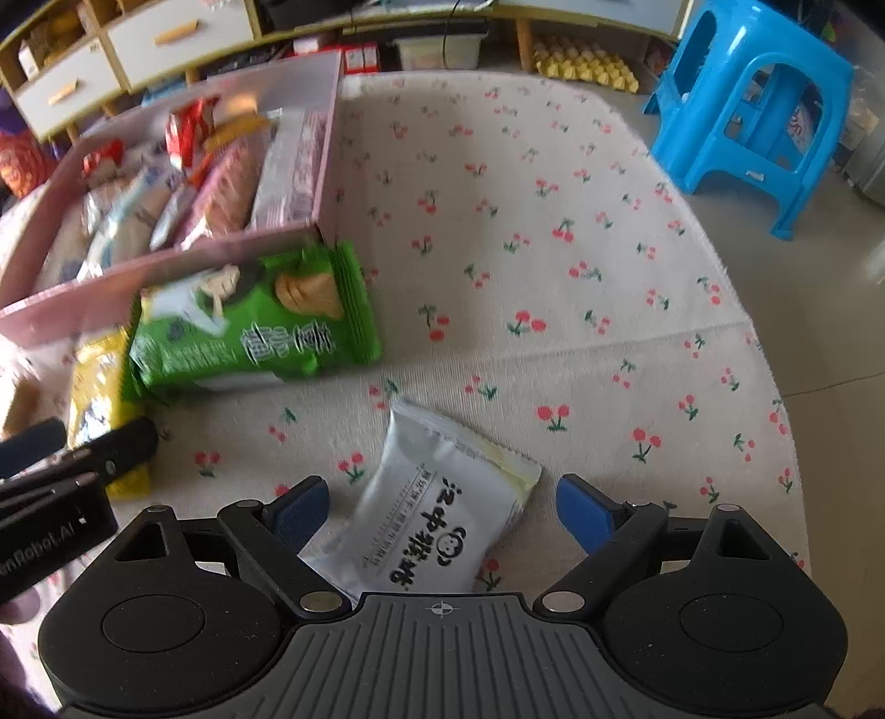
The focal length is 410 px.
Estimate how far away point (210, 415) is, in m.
0.167
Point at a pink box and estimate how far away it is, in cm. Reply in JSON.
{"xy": [305, 81], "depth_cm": 24.2}
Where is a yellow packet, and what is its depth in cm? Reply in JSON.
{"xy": [99, 408], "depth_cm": 14.4}
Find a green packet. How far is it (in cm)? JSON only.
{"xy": [287, 316], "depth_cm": 14.3}
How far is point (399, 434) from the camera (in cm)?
15.7
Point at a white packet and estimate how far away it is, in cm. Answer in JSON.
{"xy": [443, 495], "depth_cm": 14.7}
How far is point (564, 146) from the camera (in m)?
0.241
